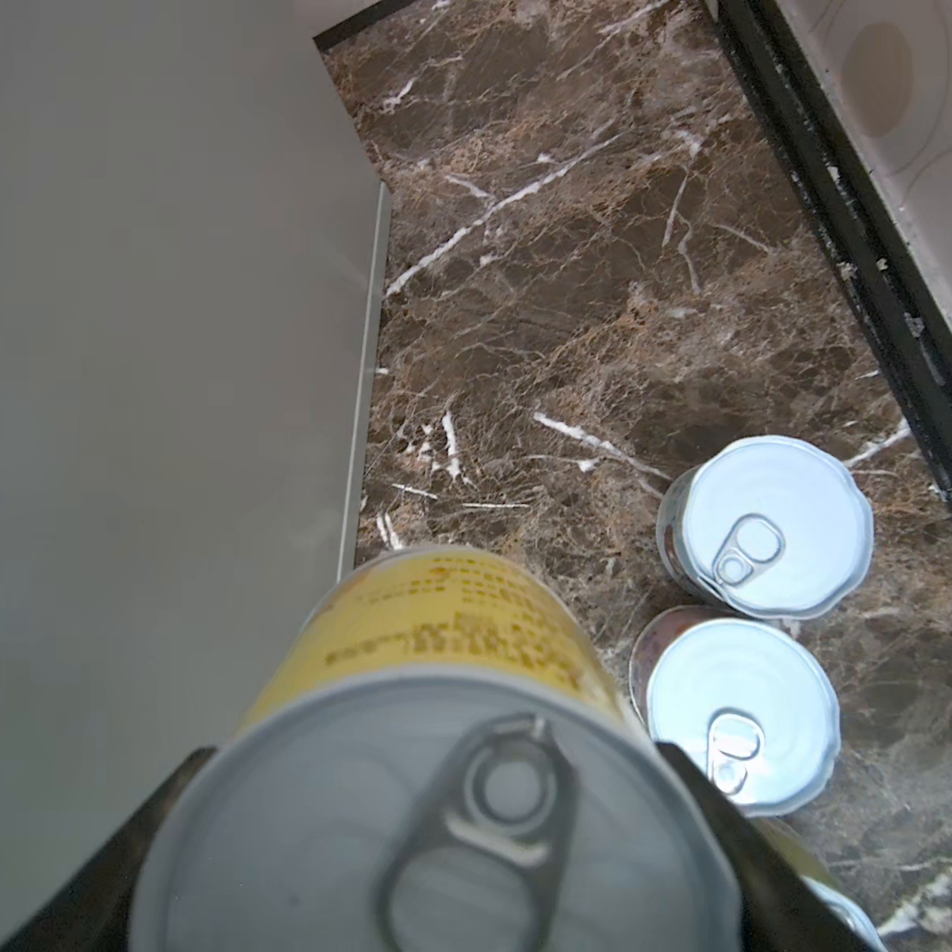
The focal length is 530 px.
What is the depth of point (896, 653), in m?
0.267
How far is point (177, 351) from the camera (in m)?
0.177
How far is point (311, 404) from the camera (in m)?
0.276
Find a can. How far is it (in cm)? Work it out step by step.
Position in the image: (766, 520)
Edges: (733, 609), (803, 442)
Size in the image = √((803 − 733)² + (609 − 442)²) = 181 px
Physical size ≈ 7.5 cm
Distance from the camera = focal length × physical size ÷ size in the image = 530 × 7.5 ÷ 181 = 22.0 cm
